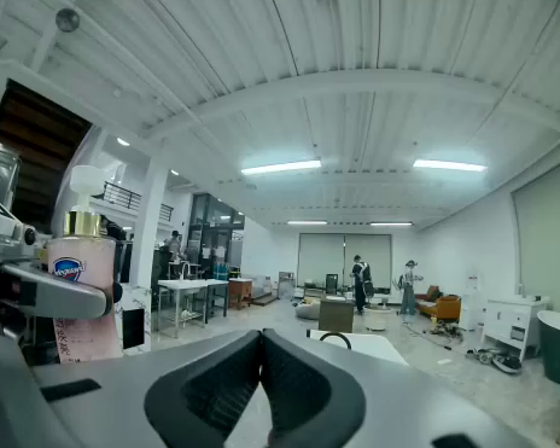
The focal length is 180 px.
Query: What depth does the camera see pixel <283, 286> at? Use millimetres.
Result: Approximately 5732 mm.
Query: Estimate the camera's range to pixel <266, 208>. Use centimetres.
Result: Approximately 531.2 cm.
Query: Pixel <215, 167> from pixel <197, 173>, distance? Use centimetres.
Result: Approximately 42.3 cm.
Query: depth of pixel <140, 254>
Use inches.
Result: Approximately 76.8 in.
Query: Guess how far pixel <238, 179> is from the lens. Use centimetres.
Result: Approximately 362.9 cm.
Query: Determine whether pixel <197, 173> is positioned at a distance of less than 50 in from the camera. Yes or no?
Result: No.
